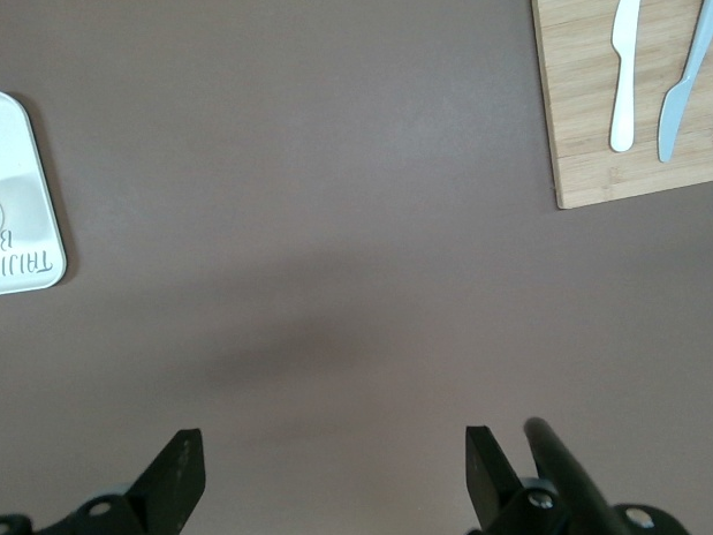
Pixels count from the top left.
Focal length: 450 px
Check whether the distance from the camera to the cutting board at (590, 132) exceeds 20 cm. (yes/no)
yes
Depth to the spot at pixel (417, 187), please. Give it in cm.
I'd estimate 49 cm.
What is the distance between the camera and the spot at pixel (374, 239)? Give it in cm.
I'd say 50 cm.
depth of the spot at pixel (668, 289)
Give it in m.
Looks like 0.50 m.
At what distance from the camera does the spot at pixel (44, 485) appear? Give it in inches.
The camera is 23 in from the spot at pixel (44, 485).
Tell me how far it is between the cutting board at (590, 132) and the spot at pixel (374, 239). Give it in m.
0.25 m
